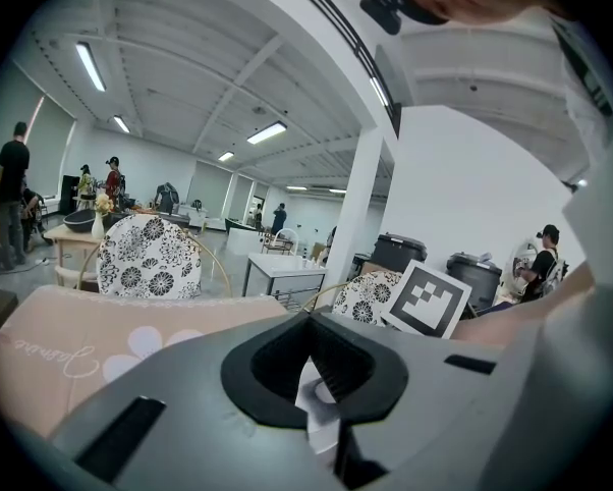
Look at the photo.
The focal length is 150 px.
Which is farther from the spot the photo was taken from, the surface at (367,311) or the surface at (322,178)?
the surface at (322,178)

What's the camera depth reading for the surface at (254,186)?
15.1 feet

Is the surface at (402,149) or is the surface at (367,168) the farther one from the camera?
the surface at (402,149)

From the camera, how far is the surface at (400,112)?
7.0 feet

From the camera's point of view, is the surface at (253,211) more than 6 feet away? Reply YES or NO.
YES

